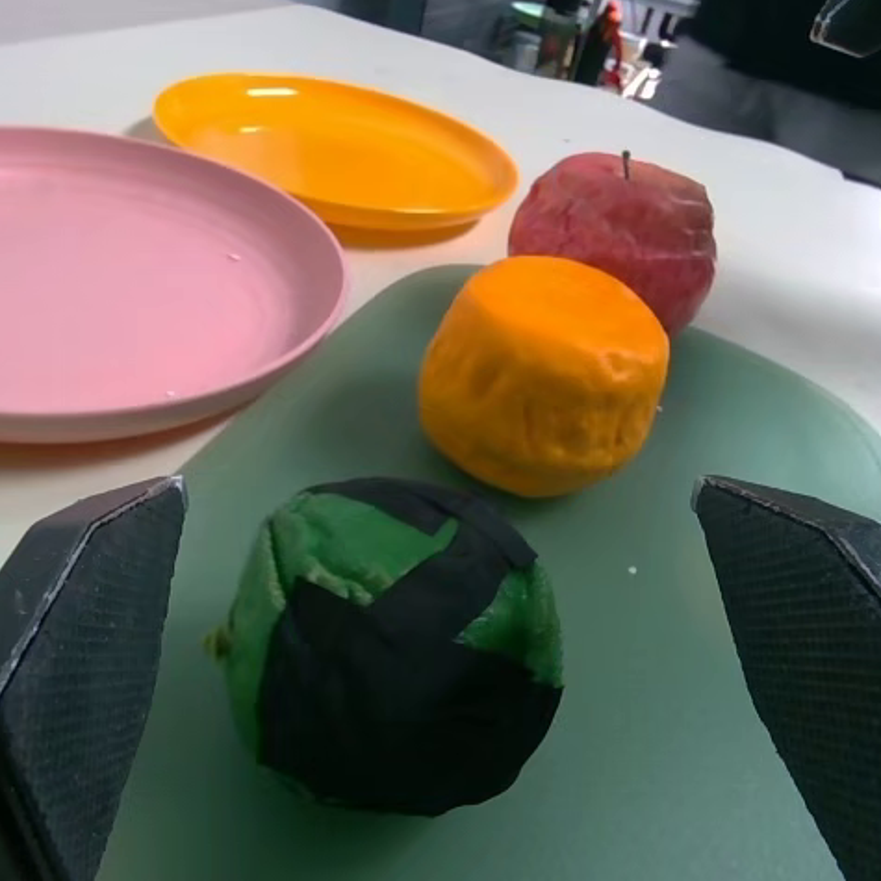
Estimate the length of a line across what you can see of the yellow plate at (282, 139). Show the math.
True size ≈ 19.0 cm
Endpoints: (154, 107), (508, 196)
Size in the image = √((508 − 154)² + (196 − 107)²) = 365 px
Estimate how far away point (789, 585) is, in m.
0.079
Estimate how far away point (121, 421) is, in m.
0.193
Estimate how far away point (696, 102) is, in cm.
91.0
